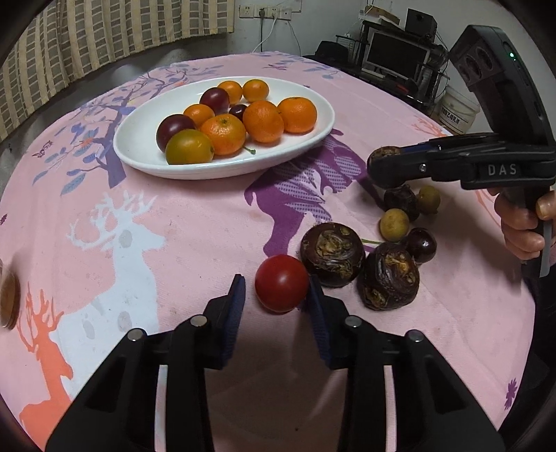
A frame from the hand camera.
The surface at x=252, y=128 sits 17.8 cm from the camera.
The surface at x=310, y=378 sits 9.4 cm from the camera.
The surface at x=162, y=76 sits 38.2 cm from the camera.
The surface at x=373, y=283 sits 11.0 cm from the camera.
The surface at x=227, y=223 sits 15.3 cm from the camera.
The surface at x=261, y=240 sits 14.6 cm from the camera.
